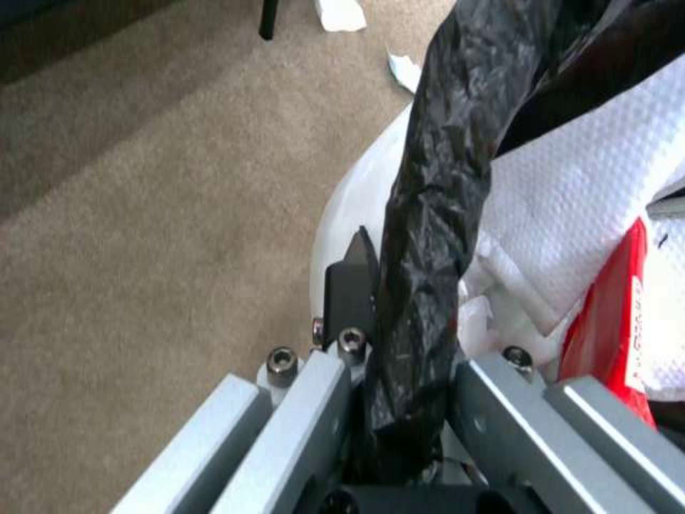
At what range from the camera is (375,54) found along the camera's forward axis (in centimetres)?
71.9

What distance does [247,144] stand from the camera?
538 millimetres

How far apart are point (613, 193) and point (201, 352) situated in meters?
0.41

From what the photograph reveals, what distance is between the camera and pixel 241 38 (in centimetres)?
60.0

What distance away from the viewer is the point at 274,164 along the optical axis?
0.54 metres

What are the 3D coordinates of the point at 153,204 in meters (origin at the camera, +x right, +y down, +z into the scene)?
(-0.247, -0.051, 0.455)

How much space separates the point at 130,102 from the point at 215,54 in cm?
14.9

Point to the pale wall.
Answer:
[350, 208]

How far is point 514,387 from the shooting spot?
0.258 ft

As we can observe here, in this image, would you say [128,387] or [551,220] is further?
[128,387]

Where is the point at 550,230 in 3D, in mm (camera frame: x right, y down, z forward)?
(93, -9, 154)

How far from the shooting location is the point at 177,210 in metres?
0.47

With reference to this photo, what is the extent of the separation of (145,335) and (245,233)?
15.8 centimetres

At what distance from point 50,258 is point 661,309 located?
0.54 metres

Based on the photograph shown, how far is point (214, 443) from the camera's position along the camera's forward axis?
0.07m

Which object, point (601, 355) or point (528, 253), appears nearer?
point (601, 355)

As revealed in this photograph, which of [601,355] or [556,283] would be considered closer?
[601,355]

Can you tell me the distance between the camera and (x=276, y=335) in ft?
1.52
